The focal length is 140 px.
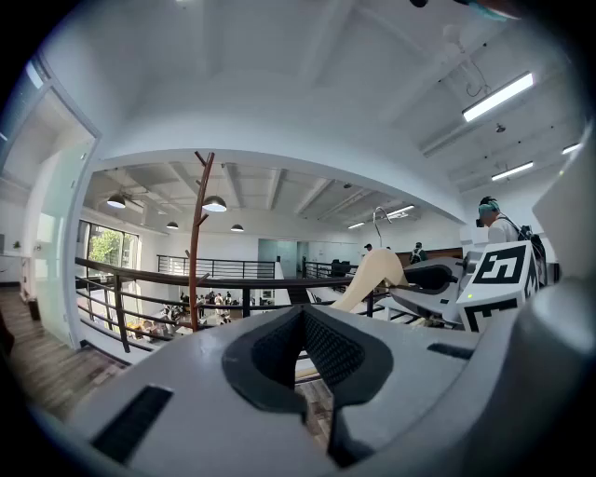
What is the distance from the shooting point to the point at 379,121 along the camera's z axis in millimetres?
1867

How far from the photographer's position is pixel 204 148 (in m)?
1.065

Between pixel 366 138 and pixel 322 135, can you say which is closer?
pixel 322 135

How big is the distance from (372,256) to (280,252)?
6.910 metres

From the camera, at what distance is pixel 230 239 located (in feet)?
20.087

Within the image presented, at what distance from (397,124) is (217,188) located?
17.298 feet

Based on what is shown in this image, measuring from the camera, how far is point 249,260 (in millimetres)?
6328

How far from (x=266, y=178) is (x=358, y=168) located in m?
3.359

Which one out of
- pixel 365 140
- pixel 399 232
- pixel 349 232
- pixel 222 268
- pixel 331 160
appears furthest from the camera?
pixel 349 232

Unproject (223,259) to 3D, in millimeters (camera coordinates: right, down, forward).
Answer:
(-3516, 1009, 5951)

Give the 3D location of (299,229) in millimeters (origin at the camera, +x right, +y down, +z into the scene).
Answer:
(-15, -377, 6685)

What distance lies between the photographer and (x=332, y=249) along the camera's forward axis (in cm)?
696.0

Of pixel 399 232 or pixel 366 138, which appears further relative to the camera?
pixel 399 232

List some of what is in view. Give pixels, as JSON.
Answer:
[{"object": "hanger", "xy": [368, 275]}]

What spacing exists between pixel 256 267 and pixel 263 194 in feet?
11.238

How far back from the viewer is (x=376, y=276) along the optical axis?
0.580ft

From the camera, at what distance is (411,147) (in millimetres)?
2058

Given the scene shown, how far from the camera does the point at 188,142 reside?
1.025 m
